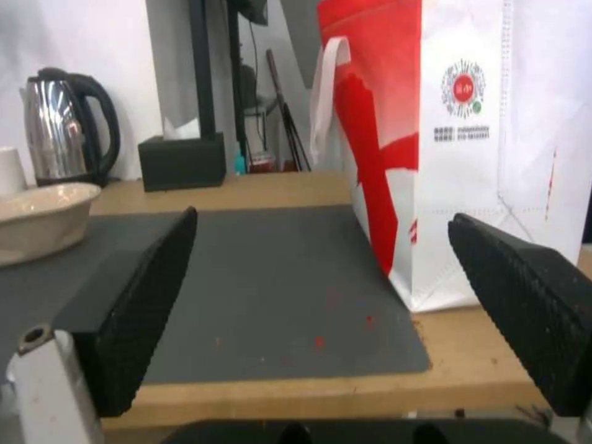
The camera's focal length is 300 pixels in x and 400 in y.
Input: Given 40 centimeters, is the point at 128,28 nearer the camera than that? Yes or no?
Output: No.
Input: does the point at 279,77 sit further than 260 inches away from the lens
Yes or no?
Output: No.
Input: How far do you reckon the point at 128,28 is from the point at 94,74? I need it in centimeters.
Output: 14.6 centimeters or so.
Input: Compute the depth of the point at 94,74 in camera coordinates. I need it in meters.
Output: 0.843 meters, roughly.
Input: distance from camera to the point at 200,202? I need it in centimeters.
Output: 72.0 centimeters from the camera.
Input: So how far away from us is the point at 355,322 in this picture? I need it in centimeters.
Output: I'd say 34.5 centimeters.
